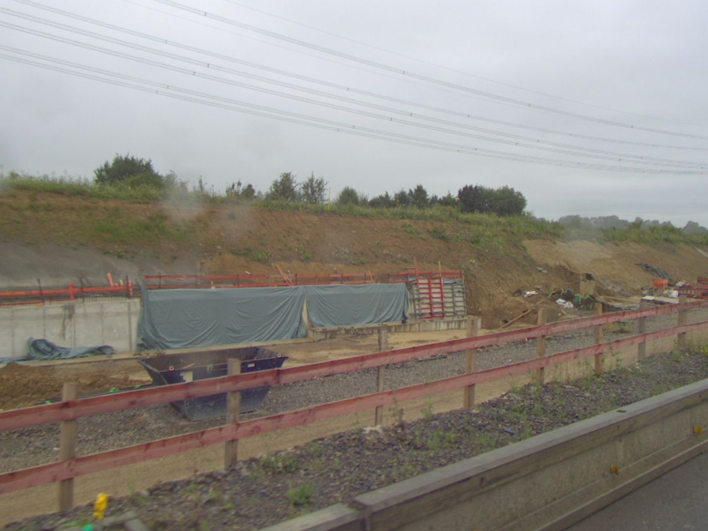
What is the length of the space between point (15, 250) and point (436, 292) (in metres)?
27.2

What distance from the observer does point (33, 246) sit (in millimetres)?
30021

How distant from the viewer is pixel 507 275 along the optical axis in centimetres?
5215

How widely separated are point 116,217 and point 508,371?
24428 millimetres

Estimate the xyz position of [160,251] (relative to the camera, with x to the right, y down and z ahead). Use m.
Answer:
(-11.27, -0.80, 34.07)

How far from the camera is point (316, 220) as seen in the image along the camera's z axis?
45962 millimetres

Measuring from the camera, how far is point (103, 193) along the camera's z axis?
36.6 meters

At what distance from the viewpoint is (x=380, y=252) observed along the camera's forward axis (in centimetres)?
4627

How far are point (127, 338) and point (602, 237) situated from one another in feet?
207

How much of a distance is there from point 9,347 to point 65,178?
15.1 m

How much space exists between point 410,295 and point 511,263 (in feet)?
54.7

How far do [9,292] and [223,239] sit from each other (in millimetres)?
14341

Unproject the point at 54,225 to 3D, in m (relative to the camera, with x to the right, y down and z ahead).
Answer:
(-16.65, -2.18, 32.13)

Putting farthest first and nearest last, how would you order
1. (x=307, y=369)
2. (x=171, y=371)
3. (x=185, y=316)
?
(x=185, y=316)
(x=307, y=369)
(x=171, y=371)

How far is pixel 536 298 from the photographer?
48525 millimetres

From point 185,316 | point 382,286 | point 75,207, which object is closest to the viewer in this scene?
point 185,316

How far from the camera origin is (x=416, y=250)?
1942 inches

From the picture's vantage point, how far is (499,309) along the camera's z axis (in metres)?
47.5

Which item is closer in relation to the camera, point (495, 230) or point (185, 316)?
point (185, 316)

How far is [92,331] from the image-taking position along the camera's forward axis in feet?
89.6

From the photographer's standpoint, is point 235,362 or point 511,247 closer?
point 235,362

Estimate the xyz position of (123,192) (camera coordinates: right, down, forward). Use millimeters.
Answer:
(-15070, -4632, 38112)

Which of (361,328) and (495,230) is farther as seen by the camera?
(495,230)
